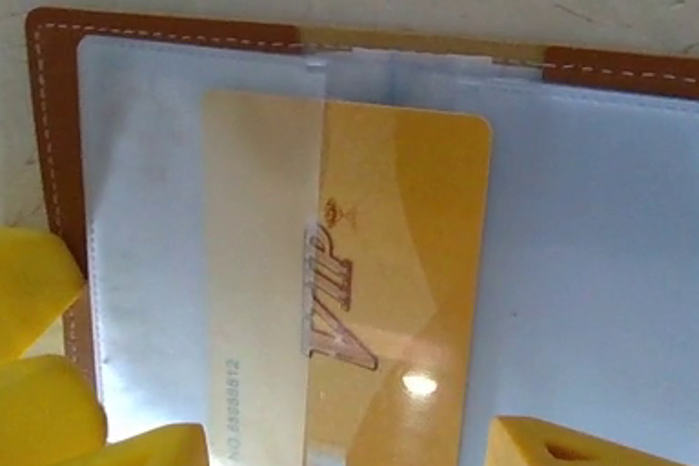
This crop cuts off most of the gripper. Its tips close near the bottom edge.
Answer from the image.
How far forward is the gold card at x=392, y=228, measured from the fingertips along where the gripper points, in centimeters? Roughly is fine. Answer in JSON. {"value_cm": 4}
